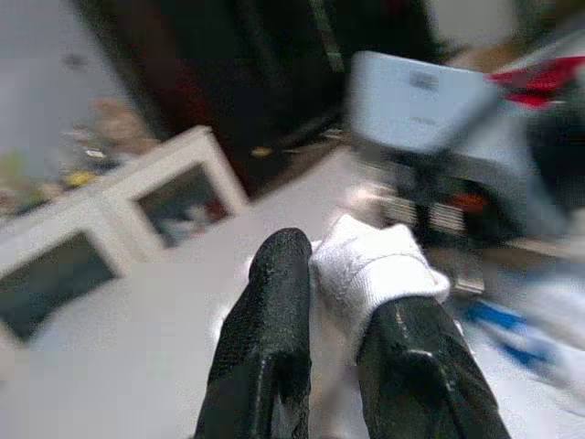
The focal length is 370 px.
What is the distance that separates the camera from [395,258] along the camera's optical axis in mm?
74

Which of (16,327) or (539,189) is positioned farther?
(16,327)

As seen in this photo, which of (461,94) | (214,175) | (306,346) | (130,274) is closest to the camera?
(306,346)

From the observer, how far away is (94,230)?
89.4cm

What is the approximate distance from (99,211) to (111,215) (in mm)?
28

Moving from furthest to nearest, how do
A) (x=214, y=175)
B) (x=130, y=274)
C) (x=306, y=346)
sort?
(x=214, y=175) > (x=130, y=274) > (x=306, y=346)

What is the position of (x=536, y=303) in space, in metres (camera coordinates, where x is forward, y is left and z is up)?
(0.169, -0.110, -0.038)

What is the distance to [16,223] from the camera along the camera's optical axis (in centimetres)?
82.7

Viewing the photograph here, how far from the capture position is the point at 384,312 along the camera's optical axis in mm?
64

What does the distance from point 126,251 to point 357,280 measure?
37.99 inches

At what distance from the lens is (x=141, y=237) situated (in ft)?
3.142

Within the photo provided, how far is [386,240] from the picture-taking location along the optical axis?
0.080 m

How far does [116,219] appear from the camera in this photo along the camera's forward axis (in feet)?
3.035

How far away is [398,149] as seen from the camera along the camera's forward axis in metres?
0.132

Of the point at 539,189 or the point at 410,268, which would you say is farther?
the point at 539,189

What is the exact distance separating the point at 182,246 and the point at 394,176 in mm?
637

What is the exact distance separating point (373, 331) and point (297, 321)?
0.013 meters

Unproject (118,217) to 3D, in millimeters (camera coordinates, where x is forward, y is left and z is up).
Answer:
(927, 438, 5)

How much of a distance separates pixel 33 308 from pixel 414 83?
1001mm

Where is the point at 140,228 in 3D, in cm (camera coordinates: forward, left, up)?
(95.8, 39.6, -2.3)

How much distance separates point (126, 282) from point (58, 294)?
31.8cm

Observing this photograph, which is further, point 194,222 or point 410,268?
point 194,222

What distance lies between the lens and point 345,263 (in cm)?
7.9
